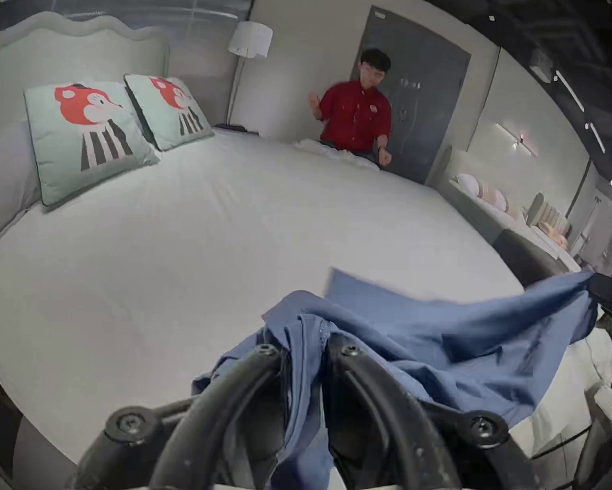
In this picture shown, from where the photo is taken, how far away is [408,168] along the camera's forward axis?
278.5cm

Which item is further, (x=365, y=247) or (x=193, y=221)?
(x=365, y=247)

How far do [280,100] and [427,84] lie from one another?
188.5 centimetres

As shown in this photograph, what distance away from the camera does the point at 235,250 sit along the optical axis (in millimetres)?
384

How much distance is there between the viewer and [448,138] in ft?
8.092

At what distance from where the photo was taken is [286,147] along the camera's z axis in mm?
1158

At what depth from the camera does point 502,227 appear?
150.4 cm

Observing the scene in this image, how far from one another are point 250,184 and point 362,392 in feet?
2.069

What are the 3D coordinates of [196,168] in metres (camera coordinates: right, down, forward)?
(-0.348, -0.245, 0.640)

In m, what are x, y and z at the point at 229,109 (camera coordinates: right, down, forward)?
(-0.927, -1.637, 2.316)

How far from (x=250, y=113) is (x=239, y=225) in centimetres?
257.1

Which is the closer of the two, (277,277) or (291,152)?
(277,277)

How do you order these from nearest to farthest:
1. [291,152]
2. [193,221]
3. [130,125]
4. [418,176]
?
[193,221] < [130,125] < [291,152] < [418,176]

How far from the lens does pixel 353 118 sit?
53.78 inches

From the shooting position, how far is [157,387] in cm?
17.5

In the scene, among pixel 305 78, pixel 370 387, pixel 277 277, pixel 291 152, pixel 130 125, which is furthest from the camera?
pixel 305 78

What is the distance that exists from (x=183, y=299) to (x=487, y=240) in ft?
7.584

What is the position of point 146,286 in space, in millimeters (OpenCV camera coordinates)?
(-230, 60, 270)

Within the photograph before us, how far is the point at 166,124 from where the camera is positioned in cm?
72.2

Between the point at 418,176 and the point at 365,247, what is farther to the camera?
the point at 418,176

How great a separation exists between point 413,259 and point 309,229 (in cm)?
26.8

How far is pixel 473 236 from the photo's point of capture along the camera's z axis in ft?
2.771

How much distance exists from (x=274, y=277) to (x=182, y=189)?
364 mm
